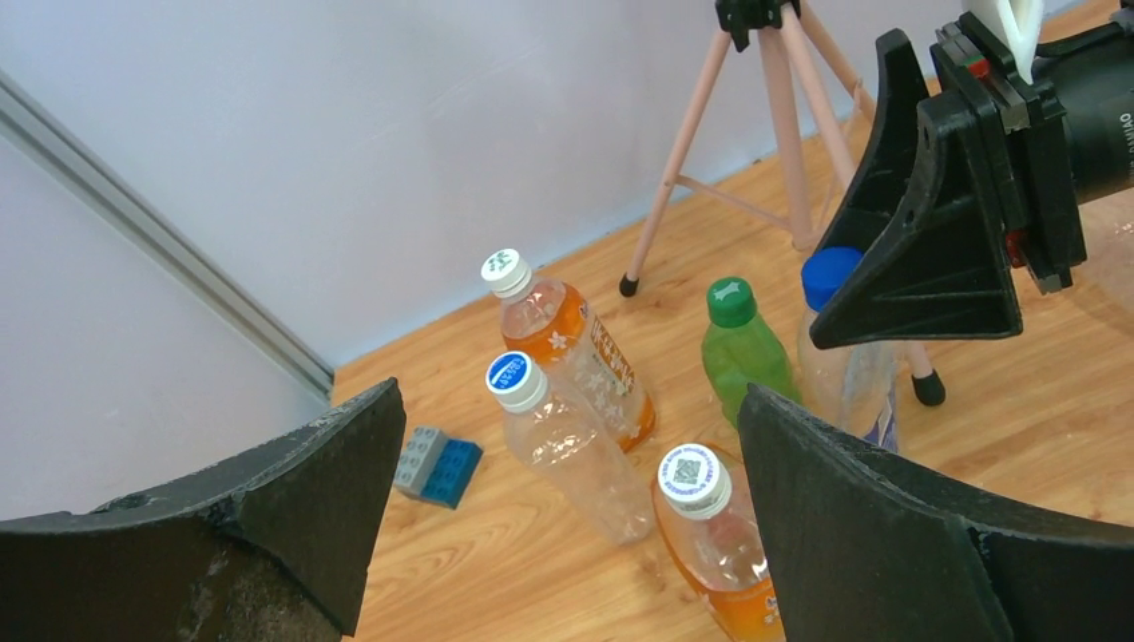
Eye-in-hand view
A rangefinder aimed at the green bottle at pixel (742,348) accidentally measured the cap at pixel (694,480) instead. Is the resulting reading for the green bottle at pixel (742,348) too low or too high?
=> too low
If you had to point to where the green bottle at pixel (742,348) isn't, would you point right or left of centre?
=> left
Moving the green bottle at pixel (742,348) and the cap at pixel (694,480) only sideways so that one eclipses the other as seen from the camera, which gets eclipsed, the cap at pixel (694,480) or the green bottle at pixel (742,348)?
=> the green bottle
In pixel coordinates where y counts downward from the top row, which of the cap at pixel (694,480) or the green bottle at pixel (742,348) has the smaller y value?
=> the green bottle
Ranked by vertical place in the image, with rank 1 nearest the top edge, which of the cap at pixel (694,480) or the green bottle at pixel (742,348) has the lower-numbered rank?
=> the green bottle
